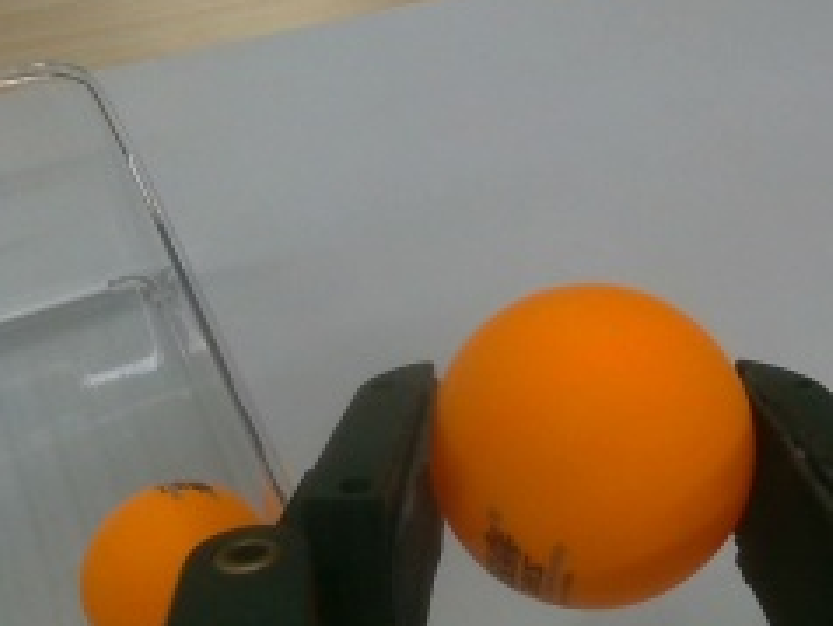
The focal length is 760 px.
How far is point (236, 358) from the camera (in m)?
0.23
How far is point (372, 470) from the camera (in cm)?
7.5
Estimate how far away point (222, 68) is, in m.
0.30
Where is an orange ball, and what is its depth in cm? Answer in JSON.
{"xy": [173, 515], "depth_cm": 16.0}
